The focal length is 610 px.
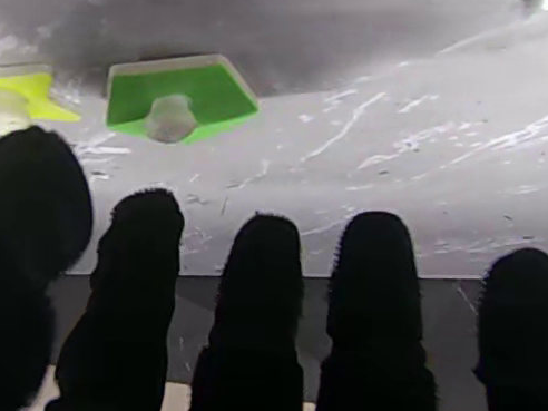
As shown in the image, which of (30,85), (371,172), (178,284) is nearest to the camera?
(30,85)

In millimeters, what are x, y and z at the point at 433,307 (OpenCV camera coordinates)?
(92, 60, 385)

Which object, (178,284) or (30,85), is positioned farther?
(178,284)

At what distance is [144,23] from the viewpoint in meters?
0.134

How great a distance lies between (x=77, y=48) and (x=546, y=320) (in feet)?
0.387

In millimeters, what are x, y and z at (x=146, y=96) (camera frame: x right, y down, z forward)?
(-34, -29, 156)

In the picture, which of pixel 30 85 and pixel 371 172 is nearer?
pixel 30 85

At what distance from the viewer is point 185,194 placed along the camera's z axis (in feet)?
0.837

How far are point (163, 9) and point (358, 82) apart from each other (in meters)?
0.055

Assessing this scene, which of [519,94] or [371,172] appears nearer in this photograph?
[519,94]

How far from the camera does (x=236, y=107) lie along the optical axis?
0.164m

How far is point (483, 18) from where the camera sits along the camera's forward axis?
135mm

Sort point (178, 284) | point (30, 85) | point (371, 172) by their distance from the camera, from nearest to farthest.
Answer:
point (30, 85), point (371, 172), point (178, 284)

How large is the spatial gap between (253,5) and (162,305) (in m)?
0.067

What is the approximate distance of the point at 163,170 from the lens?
229 mm

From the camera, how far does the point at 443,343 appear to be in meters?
0.380

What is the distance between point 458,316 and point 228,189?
19.6cm

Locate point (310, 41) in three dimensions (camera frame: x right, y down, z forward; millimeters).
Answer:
(7, -37, 142)

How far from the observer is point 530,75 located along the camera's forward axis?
15.7 cm

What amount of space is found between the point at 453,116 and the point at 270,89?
0.170 feet

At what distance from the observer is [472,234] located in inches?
11.61

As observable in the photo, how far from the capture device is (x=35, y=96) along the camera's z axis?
0.164 meters
